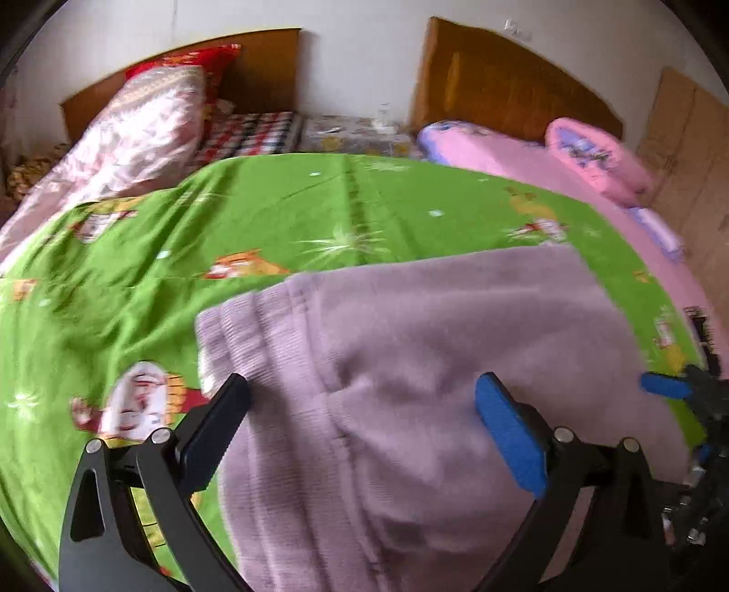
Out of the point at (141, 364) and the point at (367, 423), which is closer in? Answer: the point at (367, 423)
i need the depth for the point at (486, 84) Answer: 1014 mm
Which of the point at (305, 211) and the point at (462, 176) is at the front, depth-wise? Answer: the point at (305, 211)
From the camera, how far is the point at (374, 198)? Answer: 305 mm
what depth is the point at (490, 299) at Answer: 139 mm
